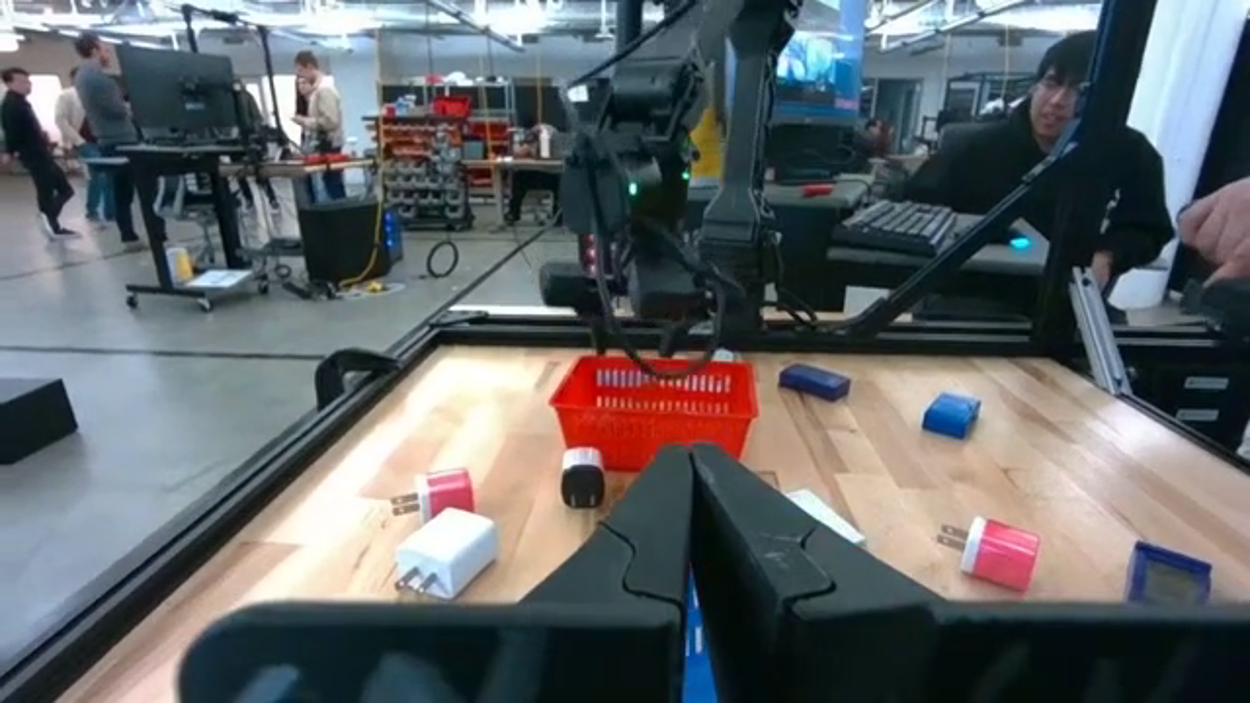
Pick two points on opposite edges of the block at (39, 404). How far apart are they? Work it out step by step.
Real size ~ 23.8 cm
Endpoints: (39, 379), (39, 448)
Apparent size = 448 - 379 = 69 px
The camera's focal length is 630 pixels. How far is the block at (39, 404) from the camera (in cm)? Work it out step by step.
Distance from the camera = focal length * real size / apparent size = 630 * 23.8 / 69 = 217.3 cm
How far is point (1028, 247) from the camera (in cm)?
96.4
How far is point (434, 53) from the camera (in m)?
4.595
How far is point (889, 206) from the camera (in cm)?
120.7
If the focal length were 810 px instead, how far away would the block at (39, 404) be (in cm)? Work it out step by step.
Distance from the camera = focal length * real size / apparent size = 810 * 23.8 / 69 = 279.4 cm
